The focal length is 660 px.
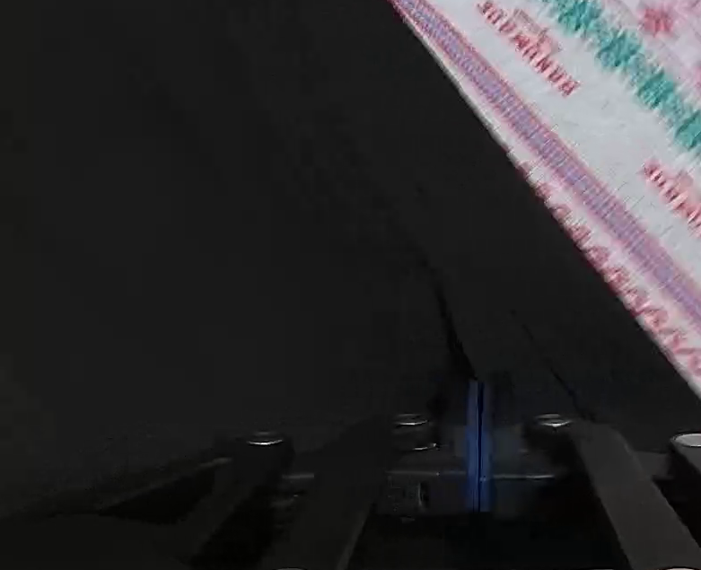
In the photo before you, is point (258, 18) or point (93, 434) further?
point (258, 18)

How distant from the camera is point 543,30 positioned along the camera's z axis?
0.17m

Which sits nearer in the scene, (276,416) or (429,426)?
(429,426)

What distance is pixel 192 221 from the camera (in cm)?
14.2

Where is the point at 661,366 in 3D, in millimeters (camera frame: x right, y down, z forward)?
(73, 21, 147)

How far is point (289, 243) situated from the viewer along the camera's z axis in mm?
143

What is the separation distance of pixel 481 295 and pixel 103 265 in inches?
3.23

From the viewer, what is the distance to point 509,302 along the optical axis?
0.14 meters

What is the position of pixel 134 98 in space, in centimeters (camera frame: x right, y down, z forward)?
(-5.1, -4.1, 14.6)

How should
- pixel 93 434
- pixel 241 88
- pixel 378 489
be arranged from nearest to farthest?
1. pixel 378 489
2. pixel 93 434
3. pixel 241 88

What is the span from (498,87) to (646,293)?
2.54 inches

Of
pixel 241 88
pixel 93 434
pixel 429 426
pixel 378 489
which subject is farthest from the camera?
pixel 241 88

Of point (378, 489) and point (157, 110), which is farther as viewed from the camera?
point (157, 110)

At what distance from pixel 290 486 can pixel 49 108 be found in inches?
4.20

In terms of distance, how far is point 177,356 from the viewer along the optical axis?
0.14m

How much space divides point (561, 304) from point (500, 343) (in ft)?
0.07

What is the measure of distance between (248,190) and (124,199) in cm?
2.8

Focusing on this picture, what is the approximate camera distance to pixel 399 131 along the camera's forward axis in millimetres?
162

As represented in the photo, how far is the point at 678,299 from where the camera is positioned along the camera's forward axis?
6.02 inches

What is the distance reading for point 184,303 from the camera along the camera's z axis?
0.14 metres

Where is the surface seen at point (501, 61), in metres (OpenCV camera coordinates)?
(0.038, -0.059, 0.166)

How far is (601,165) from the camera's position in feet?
0.53
